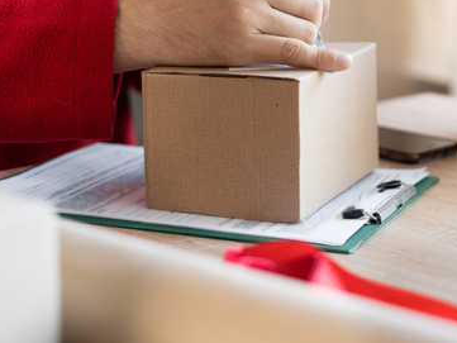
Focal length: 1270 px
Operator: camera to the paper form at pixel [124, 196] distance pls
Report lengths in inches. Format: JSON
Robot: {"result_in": 29.8}
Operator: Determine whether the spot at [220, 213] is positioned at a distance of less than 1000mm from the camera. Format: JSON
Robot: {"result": true}
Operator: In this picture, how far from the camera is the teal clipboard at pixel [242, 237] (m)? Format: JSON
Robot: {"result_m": 0.698}
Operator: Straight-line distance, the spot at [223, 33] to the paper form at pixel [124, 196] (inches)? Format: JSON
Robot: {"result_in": 4.5}
